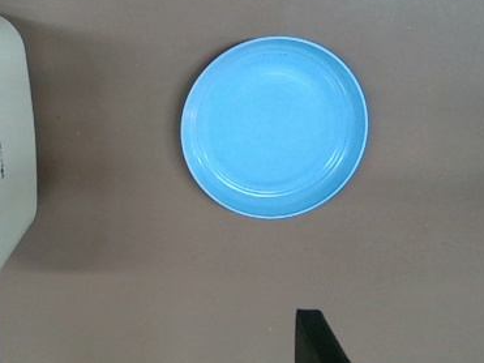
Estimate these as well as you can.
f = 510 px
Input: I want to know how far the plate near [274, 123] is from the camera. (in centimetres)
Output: Roughly 55.1 centimetres from the viewpoint.
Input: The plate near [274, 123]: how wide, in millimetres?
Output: 198 millimetres or so.
